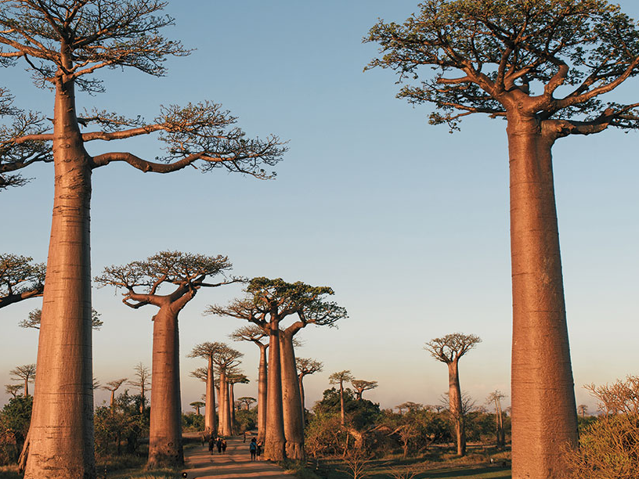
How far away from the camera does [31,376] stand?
198 feet

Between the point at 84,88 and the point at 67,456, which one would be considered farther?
the point at 84,88

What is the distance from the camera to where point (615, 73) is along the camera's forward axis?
14.0 meters

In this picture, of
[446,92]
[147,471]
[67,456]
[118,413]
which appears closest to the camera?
[67,456]

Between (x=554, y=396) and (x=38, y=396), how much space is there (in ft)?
31.0

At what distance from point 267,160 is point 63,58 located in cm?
505

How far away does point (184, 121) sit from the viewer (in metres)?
14.8

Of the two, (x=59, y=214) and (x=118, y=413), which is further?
(x=118, y=413)

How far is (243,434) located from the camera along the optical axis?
6608cm

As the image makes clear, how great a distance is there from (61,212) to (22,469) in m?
5.86

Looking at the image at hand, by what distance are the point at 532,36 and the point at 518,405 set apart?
22.5 feet

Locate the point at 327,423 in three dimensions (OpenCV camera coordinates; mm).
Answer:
(330, 10569, 39582)

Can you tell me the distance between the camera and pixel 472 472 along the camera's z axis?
1163 inches

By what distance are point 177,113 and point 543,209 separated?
302 inches

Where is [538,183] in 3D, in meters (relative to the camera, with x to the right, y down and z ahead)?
(3.96, -1.04, 13.39)

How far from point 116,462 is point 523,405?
73.2ft

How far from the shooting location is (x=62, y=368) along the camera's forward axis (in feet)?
41.5

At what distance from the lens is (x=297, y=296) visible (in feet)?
106

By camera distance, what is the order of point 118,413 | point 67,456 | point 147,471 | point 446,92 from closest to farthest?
1. point 67,456
2. point 446,92
3. point 147,471
4. point 118,413

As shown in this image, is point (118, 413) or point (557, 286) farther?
point (118, 413)

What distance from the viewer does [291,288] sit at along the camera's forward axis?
32188 mm

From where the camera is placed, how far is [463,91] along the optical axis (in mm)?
14795

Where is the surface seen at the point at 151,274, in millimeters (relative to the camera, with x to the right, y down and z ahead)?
(-7377, 1523, 29088)
